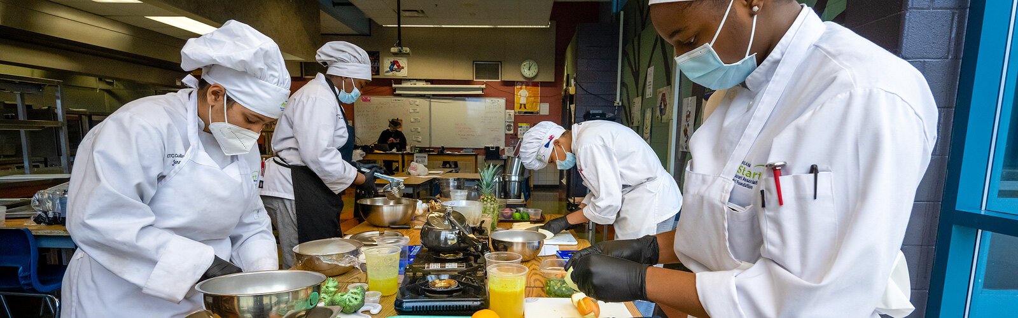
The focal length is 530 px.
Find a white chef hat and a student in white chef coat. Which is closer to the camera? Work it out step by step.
White chef hat: pixel (242, 66), depth ≈ 126.9 cm
Student in white chef coat: pixel (317, 151), depth ≈ 213.9 cm
Depths: 126.9 < 213.9
Closer: white chef hat
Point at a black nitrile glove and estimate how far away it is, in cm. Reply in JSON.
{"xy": [624, 250], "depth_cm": 128.2}
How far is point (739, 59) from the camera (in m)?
0.972
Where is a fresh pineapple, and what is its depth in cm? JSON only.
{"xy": [490, 194], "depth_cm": 223.2}
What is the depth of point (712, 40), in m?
0.962
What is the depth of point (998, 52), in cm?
125.0
